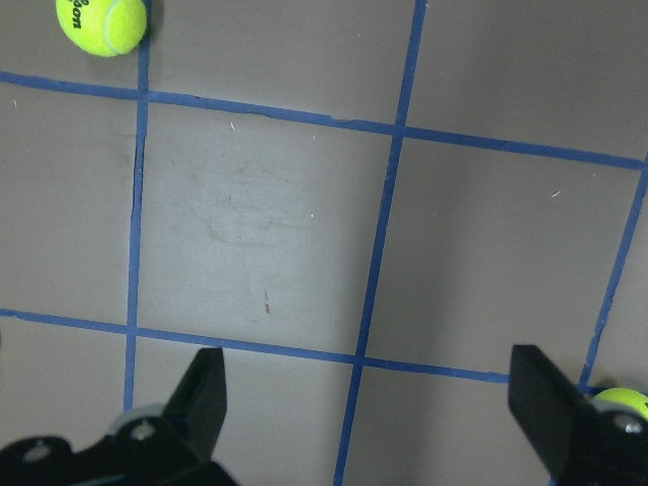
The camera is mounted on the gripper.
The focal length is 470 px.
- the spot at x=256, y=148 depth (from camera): 447mm.
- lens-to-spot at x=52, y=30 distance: 424mm.
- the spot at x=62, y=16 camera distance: 367mm.
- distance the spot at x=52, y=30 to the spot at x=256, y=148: 208mm.
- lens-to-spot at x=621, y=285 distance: 477mm.
